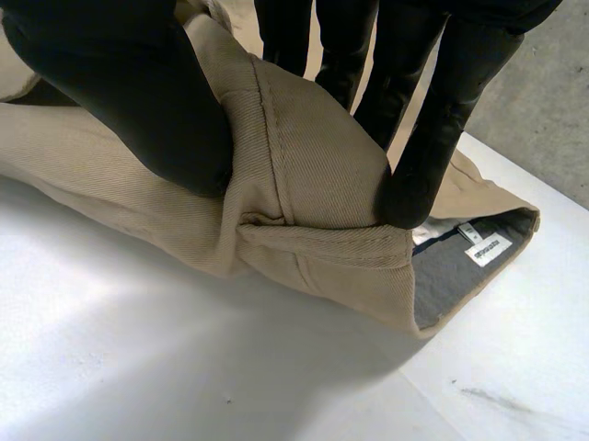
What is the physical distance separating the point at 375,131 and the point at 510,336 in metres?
0.178

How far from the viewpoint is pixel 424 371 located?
179 millimetres

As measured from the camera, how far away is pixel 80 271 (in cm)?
15.3

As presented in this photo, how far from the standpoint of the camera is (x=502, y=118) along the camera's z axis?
0.594 m

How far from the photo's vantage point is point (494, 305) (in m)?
0.246

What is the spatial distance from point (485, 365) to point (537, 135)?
0.508 m

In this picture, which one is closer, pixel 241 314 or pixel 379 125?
pixel 379 125

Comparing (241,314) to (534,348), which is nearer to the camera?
(241,314)

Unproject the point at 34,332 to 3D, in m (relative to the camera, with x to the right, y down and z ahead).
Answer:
(-0.092, 0.041, 0.128)

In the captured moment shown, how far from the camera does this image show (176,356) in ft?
0.459

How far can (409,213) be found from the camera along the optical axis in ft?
0.347

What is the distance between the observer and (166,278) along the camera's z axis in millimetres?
165

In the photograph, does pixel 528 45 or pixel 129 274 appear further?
pixel 528 45

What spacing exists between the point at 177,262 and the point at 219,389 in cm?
6.4

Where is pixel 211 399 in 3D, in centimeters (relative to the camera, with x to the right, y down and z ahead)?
(-2.9, 6.7, 13.3)

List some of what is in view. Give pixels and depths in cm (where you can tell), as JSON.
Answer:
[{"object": "small white label", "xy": [487, 249]}, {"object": "tan trousers", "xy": [313, 166], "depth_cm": 10.3}]

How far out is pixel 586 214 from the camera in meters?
0.519

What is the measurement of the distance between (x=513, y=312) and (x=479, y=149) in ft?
1.312
